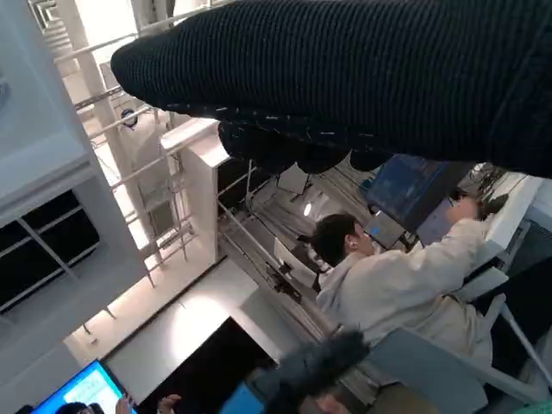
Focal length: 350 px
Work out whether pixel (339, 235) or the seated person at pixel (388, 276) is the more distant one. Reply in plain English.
Looking at pixel (339, 235) and the seated person at pixel (388, 276), the one further back is pixel (339, 235).
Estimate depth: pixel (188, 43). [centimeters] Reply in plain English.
Pixel (188, 43) appears at a camera distance of 7 centimeters.
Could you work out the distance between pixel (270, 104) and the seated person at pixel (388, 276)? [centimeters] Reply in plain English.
Between pixel (270, 104) and the seated person at pixel (388, 276), the distance is 96 centimeters.
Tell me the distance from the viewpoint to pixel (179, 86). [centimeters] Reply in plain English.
In this image, the depth of pixel (179, 86) is roughly 8 centimeters.
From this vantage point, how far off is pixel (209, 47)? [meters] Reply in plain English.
Relative to the camera, pixel (209, 47) sits at a depth of 0.07 meters.
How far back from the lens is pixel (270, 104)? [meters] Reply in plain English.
The camera is separated from pixel (270, 104) by 0.07 meters.
